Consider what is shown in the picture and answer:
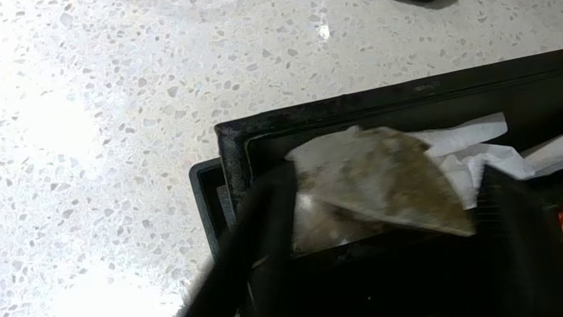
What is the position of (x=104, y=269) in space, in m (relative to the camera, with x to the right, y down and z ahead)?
(-0.065, 0.042, 0.199)

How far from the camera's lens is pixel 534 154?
159 millimetres

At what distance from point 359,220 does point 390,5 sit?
161mm

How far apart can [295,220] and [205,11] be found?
0.497 feet

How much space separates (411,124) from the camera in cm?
13.8

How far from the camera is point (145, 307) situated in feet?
0.63

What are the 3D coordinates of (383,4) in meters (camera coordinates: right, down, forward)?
(0.049, -0.073, 0.247)

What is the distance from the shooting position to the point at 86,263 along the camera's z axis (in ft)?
0.66

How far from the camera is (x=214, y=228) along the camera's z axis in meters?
0.19

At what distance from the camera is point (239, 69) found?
0.23 meters

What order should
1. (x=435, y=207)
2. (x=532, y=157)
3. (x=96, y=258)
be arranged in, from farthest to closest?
1. (x=96, y=258)
2. (x=532, y=157)
3. (x=435, y=207)

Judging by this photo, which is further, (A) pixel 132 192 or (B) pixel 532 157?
(A) pixel 132 192

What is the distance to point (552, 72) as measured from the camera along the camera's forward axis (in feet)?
0.45

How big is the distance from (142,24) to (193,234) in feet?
0.32

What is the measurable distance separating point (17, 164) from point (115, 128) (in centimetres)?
3.9

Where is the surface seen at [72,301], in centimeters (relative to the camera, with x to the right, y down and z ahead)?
(-7.6, 5.3, 19.5)

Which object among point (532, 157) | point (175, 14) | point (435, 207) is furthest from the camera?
point (175, 14)

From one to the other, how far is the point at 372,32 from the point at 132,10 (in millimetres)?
107

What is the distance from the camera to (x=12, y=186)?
0.701 ft

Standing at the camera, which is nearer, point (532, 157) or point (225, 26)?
point (532, 157)

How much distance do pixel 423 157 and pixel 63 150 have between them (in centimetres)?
15.2

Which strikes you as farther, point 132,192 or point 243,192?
point 132,192

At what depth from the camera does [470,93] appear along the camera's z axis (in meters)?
0.13
